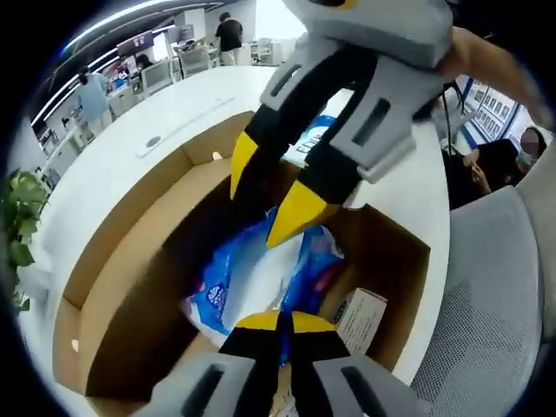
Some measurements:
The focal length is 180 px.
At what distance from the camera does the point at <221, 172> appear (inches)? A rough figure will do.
5

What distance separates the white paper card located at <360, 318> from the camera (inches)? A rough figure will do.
4

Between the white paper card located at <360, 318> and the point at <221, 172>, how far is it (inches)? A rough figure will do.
6

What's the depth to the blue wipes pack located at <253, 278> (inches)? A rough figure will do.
5

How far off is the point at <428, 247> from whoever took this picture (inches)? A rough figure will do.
4

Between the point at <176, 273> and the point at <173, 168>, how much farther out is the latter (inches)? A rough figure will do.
4

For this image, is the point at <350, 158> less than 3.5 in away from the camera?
yes

